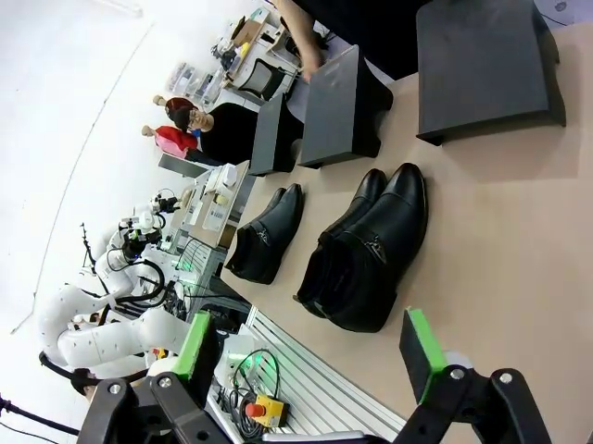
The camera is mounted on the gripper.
**Of the spot at column 249, row 356 and the spot at column 295, row 198, is the latter farther from the camera? (yes/no)**
no

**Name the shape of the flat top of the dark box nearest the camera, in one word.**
Rectangular

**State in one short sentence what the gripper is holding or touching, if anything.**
The gripper is not holding or touching anything.

**I'd like to know the distance between the aluminium rail at column 306, row 370 and the spot at column 211, row 256. I need it in metres.**
Approximately 1.41 m.

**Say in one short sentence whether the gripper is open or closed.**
The gripper is open.

**Need to know the nearer one: the spot at column 106, row 184 or the aluminium rail at column 306, row 370.**
The aluminium rail at column 306, row 370, I think.

